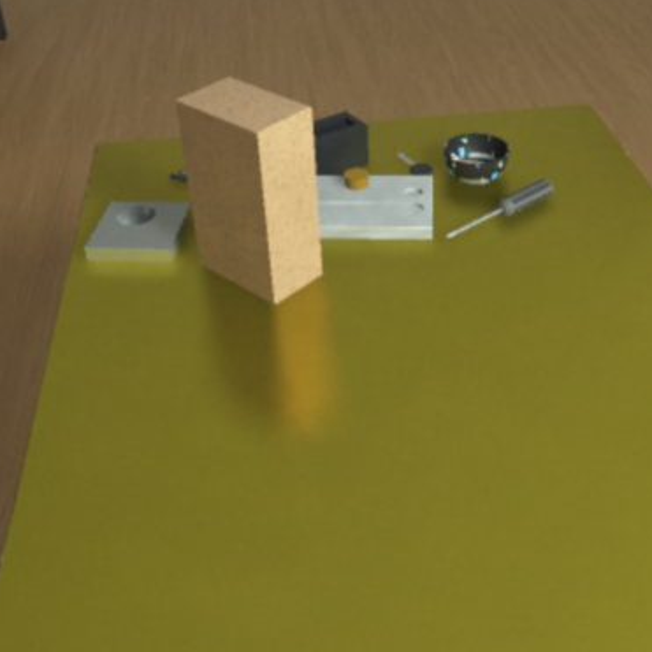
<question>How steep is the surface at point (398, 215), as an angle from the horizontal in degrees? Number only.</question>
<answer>6</answer>
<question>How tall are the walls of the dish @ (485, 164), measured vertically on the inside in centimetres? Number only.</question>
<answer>3</answer>
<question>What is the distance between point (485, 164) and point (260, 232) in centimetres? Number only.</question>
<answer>30</answer>
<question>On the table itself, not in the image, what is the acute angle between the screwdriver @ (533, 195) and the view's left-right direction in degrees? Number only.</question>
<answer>37</answer>
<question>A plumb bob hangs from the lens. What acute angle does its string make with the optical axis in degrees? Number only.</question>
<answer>52</answer>
